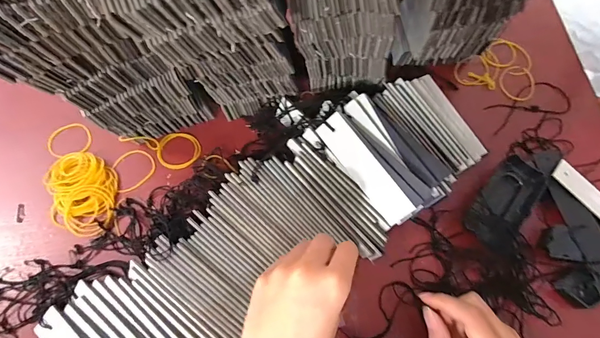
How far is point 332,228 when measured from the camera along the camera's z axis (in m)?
0.342

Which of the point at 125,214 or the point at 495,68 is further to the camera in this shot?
the point at 495,68

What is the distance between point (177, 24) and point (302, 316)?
0.214m

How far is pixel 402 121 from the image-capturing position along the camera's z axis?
37.4cm

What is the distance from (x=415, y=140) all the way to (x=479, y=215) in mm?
103

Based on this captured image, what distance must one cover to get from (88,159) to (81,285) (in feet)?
0.449

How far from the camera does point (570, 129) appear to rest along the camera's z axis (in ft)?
1.419

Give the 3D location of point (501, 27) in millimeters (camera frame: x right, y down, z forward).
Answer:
(224, -157, 357)

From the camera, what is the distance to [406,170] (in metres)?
0.336

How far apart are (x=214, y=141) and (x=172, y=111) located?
0.062m

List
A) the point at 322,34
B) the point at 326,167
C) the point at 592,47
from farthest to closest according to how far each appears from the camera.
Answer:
the point at 592,47 → the point at 326,167 → the point at 322,34

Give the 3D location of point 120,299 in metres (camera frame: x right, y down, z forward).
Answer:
(-0.165, 0.120, 0.333)

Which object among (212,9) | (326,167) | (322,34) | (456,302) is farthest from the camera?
(326,167)

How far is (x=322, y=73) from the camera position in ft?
1.298

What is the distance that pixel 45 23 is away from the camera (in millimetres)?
208

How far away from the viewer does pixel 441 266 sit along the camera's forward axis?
1.146ft

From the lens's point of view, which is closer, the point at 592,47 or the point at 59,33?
the point at 59,33

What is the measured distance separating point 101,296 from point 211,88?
224mm

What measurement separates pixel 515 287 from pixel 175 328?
333 mm

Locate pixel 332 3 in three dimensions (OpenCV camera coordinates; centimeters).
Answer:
(2.9, -14.3, 28.7)

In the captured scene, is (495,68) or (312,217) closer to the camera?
(312,217)

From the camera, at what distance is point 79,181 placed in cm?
38.3

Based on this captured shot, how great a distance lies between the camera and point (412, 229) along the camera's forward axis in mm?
366
